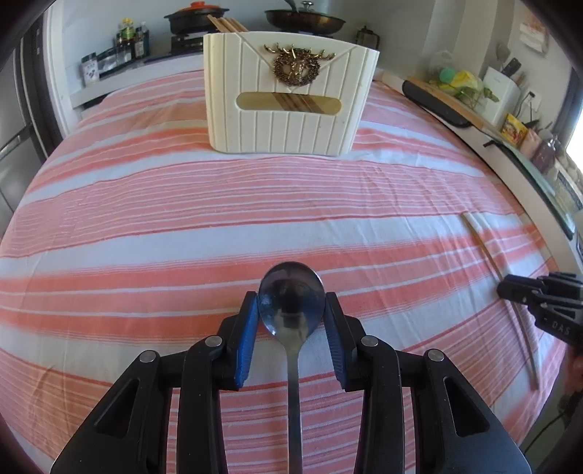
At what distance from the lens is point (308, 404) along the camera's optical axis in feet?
0.31

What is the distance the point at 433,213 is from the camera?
0.20 m

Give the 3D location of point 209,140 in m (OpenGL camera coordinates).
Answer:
(-0.085, 0.107, -0.212)

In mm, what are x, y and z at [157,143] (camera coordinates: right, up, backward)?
(-154, 114, -212)

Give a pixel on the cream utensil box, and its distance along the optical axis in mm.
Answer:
(291, 109), 181 mm

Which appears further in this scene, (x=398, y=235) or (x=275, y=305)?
(x=398, y=235)

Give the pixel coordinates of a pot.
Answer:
(196, 16)

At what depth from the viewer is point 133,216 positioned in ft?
0.50

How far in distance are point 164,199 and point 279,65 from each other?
146 millimetres

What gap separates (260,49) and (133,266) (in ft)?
0.62

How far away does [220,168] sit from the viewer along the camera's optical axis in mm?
194

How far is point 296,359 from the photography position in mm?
105

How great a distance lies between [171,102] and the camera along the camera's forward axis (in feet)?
0.97

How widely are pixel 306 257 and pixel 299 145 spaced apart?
12.5 cm

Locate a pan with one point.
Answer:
[304, 22]

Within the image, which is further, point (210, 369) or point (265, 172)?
point (265, 172)

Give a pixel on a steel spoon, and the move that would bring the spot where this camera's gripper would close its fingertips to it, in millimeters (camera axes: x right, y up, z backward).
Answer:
(291,287), offset (1, 13, 27)

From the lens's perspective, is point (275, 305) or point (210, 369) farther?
point (275, 305)

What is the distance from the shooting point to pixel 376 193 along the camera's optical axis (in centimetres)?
20.1

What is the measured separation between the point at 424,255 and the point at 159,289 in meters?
0.20

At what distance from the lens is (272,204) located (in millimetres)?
174

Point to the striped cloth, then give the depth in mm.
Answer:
(145, 233), 144 mm
